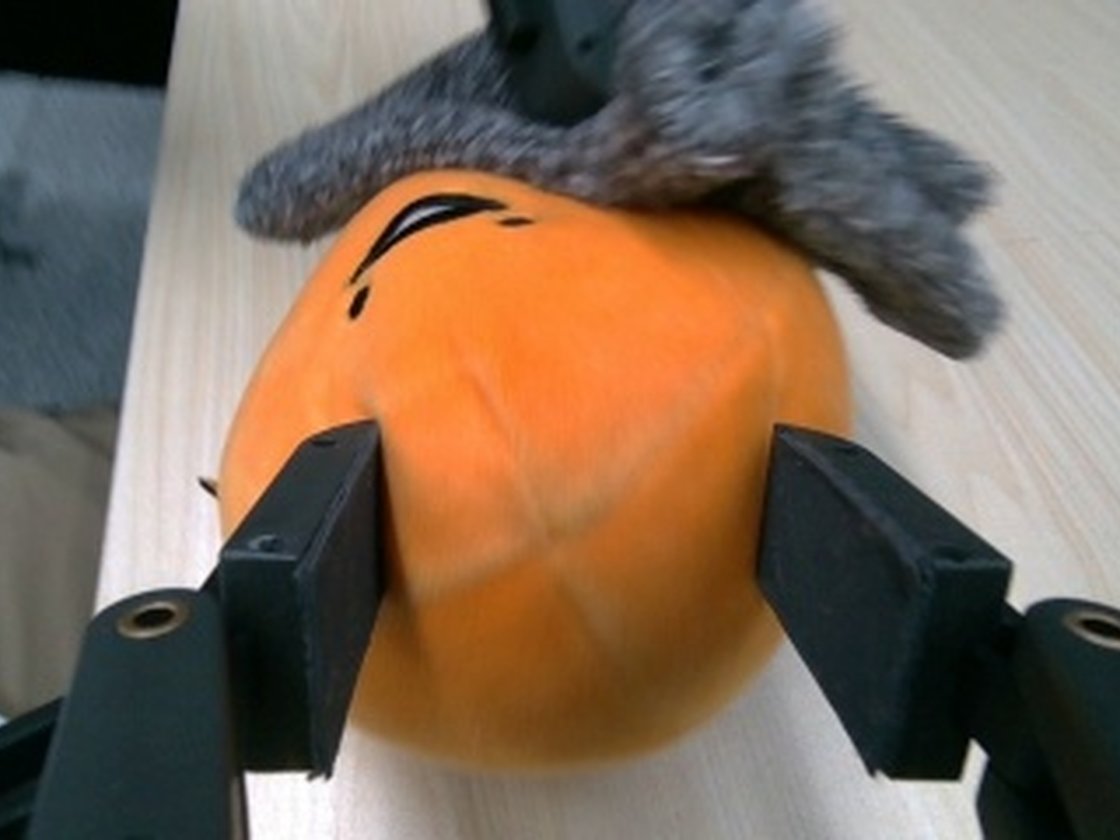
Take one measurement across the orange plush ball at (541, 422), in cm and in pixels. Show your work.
Real size ≈ 7.8 cm
Edges: (432, 755), (611, 210)
Size in pixels = √((611 − 432)² + (755 − 210)²) = 574 px
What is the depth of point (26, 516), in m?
0.275
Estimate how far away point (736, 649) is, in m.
0.100
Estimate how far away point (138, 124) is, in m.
1.413
